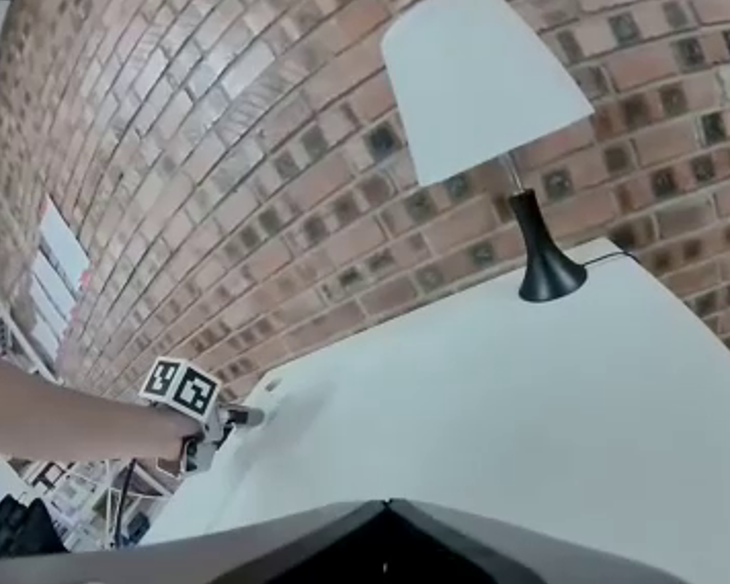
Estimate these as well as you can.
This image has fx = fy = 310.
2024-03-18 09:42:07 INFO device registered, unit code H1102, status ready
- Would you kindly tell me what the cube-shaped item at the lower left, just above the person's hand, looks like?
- It is a white cube with black-and-white square marker patterns on its faces.
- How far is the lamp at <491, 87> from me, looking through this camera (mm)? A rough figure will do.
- 254 mm
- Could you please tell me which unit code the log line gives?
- H1102
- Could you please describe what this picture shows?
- A lamp with a white shade and black base stands on a white surface against a brick wall, while a person's arm at the left holds a device bearing black-and-white square markers.
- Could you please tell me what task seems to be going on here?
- Using a hand-held gripper at a white table
